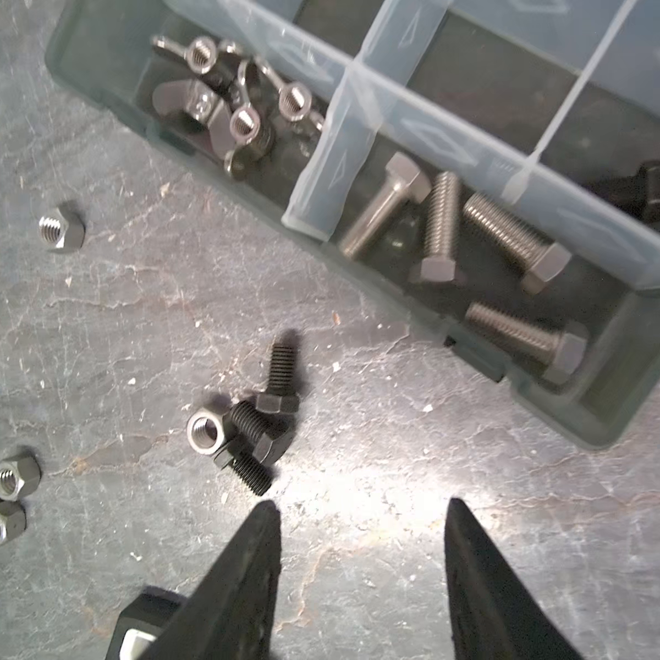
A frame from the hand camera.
Q1. How far ahead of your fingertips is the silver nut at pixel 204,432, counting only the way the gripper faces?
A1. 10.1 centimetres

Q2. Does reaching the silver nut at pixel 204,432 mean moving the hand left or right?
A2. left

